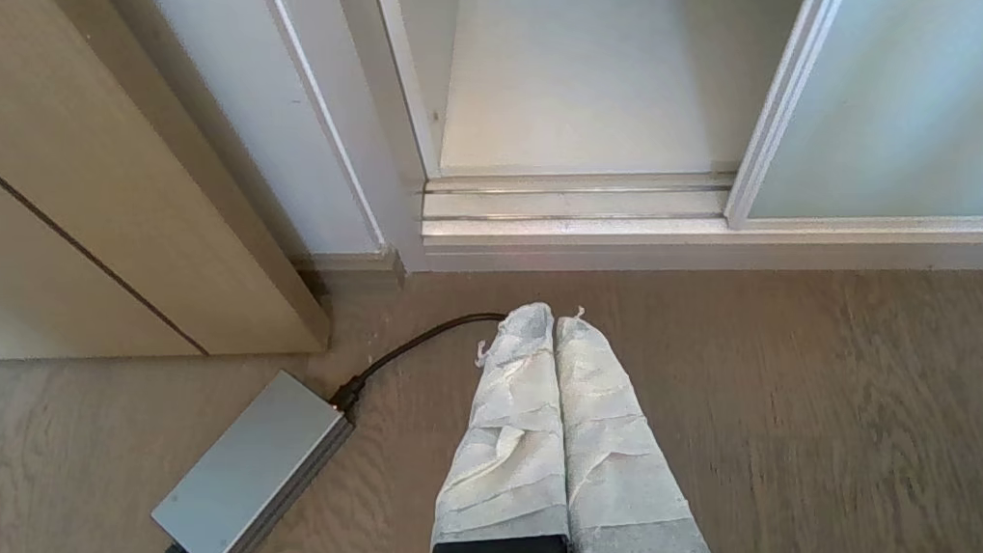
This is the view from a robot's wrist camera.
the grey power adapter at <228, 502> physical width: 0.109 meters
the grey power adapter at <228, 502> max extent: 0.204 meters
